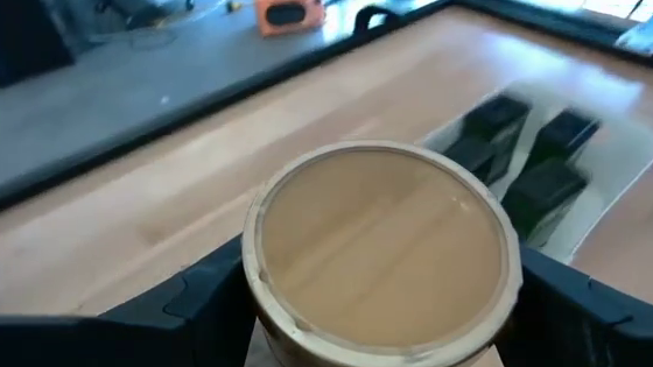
### What distance is the tan-topped jar at pixel (381, 253) from the camera at in inches?
~3.4 inches

### Estimate the distance from the camera to the lid at pixel (299, 334). (Unit: inches)
~2.7 inches

### What's the depth of the spot at pixel (496, 227) in this frame in inches?
~3.4 inches

### Where along the depth axis is the spot at pixel (381, 327), counting from the camera in inches?
~2.9 inches

### How far is it from the lid at pixel (299, 334) over to the spot at pixel (212, 293) in inches?
~0.7 inches

### In three-dimensional space, how far apart are the spot at pixel (496, 227) and the tan-topped jar at pixel (381, 253) in inches?
~1.0 inches

### Is the spot at pixel (248, 43) at a shallower depth than the spot at pixel (273, 316)? True or false?
False

